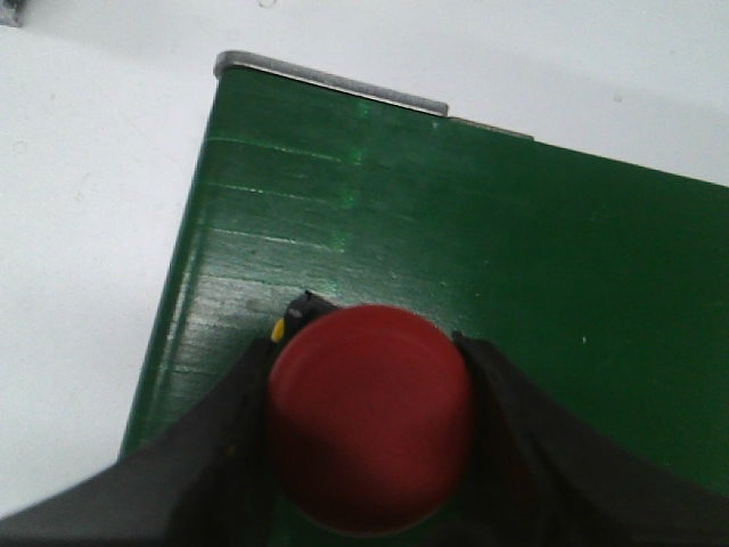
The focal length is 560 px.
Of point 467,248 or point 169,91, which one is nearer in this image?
point 467,248

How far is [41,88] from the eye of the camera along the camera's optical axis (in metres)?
0.246

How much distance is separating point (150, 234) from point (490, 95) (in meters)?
0.174

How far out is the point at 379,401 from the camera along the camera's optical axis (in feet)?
0.322

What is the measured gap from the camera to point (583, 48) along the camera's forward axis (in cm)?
29.0

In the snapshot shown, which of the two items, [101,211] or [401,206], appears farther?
[101,211]

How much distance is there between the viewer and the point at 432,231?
0.188m

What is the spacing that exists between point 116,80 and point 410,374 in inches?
8.52

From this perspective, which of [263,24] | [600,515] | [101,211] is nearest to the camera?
[600,515]

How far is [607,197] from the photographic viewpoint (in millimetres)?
199

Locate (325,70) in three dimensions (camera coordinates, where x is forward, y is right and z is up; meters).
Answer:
(0.268, -0.019, 0.085)

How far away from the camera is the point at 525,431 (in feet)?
0.278

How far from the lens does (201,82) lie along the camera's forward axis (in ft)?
0.846

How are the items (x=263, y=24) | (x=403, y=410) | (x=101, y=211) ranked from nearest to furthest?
(x=403, y=410)
(x=101, y=211)
(x=263, y=24)

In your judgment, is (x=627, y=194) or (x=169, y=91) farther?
(x=169, y=91)

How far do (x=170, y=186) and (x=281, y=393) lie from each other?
173 mm

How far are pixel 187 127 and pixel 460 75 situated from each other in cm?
13.4

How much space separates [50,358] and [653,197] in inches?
9.48

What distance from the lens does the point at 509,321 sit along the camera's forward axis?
0.614 feet

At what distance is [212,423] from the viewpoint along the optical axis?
84 mm

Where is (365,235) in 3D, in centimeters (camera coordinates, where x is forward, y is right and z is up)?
(18.5, 0.0, 0.4)

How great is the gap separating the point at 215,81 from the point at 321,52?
0.170 ft

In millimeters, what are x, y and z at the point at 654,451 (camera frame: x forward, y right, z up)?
(186, 95, -67)
